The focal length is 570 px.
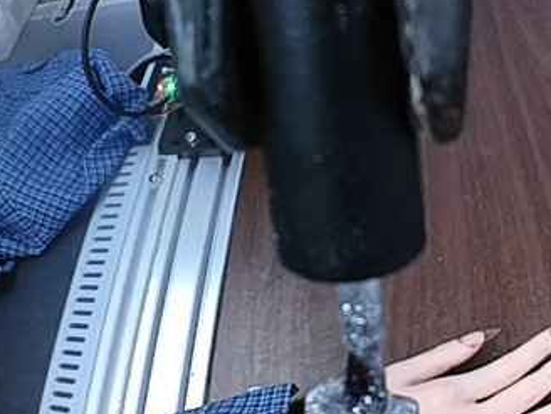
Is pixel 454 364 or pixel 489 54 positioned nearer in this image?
pixel 454 364

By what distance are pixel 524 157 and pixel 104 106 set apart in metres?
0.361

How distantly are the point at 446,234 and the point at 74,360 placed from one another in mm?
288

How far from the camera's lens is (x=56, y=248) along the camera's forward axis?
46.5 centimetres

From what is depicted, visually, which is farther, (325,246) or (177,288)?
(177,288)

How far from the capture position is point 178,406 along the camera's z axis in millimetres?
364

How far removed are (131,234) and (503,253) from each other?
0.940 ft

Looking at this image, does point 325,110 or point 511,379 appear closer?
point 325,110

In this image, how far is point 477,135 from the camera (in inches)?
17.23

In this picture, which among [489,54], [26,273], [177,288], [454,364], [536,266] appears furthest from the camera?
[489,54]

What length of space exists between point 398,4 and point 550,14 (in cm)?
55.9

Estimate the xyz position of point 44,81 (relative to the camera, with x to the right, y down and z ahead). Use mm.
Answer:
(-258, -134, 588)

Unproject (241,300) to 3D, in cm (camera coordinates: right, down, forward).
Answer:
(-2.5, 6.6, 40.3)

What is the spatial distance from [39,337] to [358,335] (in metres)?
0.413

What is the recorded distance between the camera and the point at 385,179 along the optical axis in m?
0.050

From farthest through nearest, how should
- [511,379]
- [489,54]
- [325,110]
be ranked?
[489,54] → [511,379] → [325,110]

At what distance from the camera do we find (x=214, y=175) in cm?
47.3

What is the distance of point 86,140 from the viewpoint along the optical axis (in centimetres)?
49.0

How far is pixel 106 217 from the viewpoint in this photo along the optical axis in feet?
1.545

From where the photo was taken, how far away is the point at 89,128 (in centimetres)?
49.0

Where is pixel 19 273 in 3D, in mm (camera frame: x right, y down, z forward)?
(-221, 58, 458)

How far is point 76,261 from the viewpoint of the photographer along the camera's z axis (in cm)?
45.2

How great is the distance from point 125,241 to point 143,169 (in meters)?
0.073
